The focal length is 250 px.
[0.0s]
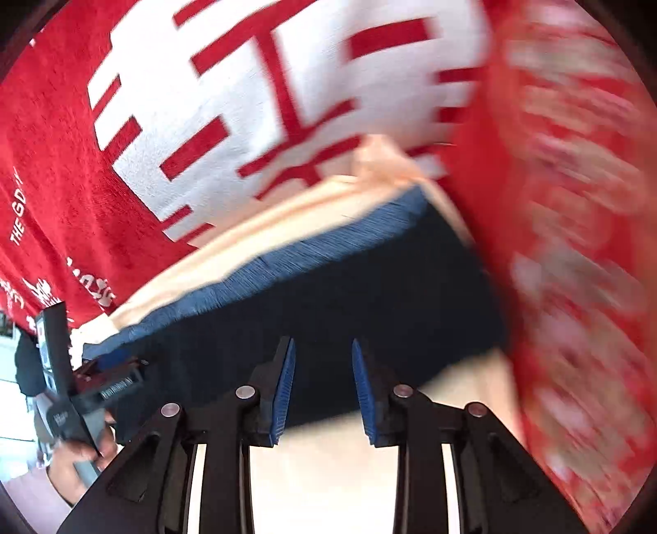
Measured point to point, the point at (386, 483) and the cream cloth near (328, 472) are 4.7 cm apart.
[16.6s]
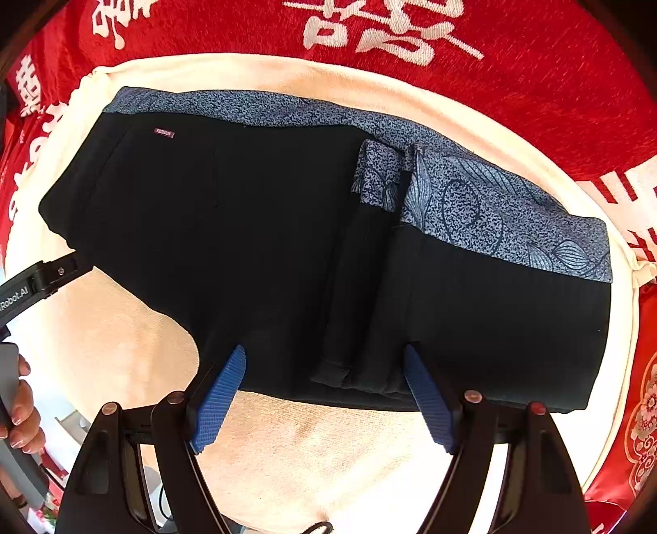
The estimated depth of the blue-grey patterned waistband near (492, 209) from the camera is 13.2 cm.
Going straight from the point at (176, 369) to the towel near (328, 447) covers 13.5 cm.
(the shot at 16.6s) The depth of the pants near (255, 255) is 15.9 cm.
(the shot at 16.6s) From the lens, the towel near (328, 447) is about 15.0 cm away.
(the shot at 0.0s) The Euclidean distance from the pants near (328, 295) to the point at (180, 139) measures 17.4 cm.
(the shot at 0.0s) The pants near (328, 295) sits 19.2 cm from the camera.
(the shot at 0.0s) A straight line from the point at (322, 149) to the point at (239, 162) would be 7.0 cm long.
